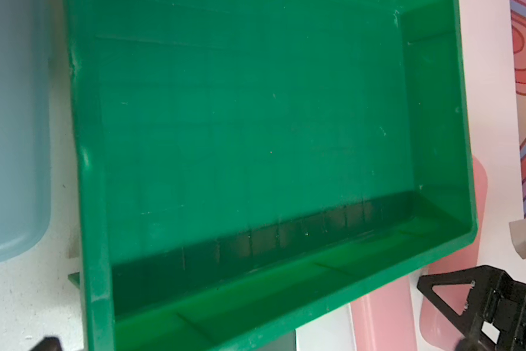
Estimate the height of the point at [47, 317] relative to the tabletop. 0.0 cm
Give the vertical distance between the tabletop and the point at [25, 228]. 1.8 cm
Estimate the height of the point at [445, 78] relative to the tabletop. 4.8 cm
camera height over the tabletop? 24.3 cm
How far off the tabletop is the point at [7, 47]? 1.8 cm
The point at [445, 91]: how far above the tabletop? 4.7 cm
